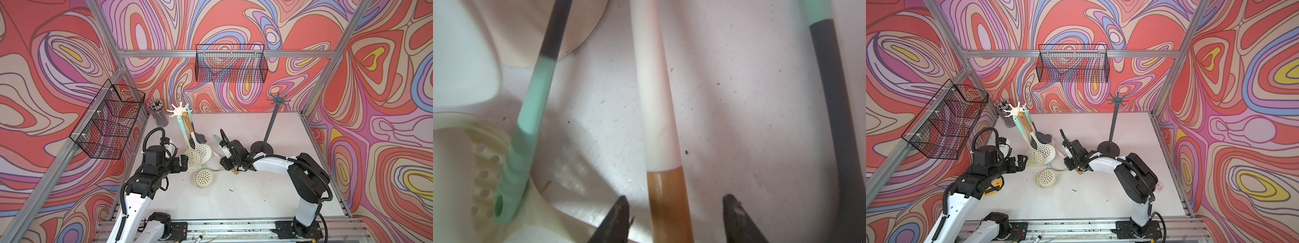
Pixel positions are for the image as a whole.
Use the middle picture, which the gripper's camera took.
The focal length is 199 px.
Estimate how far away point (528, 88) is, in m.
0.132
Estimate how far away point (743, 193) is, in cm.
13.4
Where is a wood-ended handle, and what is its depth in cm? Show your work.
Pixel: (667, 224)
Opposite edges: (652, 223), (690, 219)
Size in the image = √((690 - 652)² + (223 - 219)²) = 38 px
Real size ≈ 1.7 cm
Distance = focal length · real size / size in the image = 199 · 1.7 / 38 = 8.9 cm
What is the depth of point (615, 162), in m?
0.149
